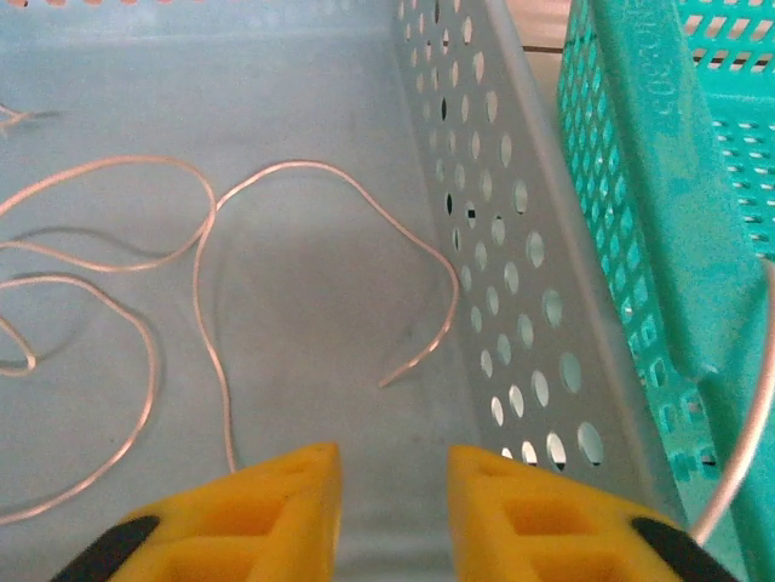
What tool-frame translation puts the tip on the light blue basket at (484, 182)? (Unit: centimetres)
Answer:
2.8 cm right; 3.9 cm up; 7.3 cm forward
